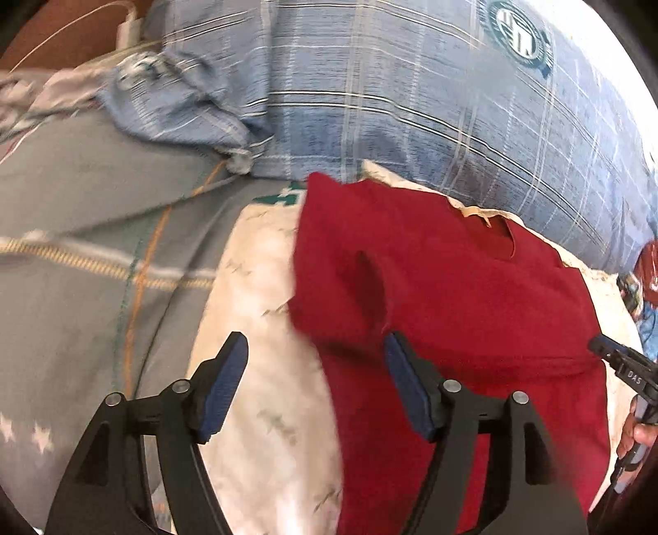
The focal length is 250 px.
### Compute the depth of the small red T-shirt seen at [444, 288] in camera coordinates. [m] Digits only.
0.157

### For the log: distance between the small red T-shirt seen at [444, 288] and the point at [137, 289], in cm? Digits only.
21.2

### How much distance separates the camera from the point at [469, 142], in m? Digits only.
0.252

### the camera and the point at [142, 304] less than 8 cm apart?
No.

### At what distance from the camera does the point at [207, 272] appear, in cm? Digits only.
19.4

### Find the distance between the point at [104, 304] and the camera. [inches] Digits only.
4.7

